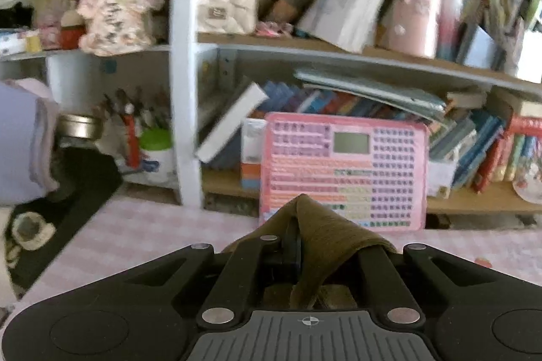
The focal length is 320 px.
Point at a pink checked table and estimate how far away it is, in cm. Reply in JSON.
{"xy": [150, 227], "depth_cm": 50.8}
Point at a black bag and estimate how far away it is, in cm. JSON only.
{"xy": [70, 194], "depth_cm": 46.8}
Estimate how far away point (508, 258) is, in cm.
50.2
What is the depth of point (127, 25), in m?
0.459
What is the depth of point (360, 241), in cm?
9.5
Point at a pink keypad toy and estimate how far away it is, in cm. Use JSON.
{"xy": [345, 172], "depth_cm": 56.4}
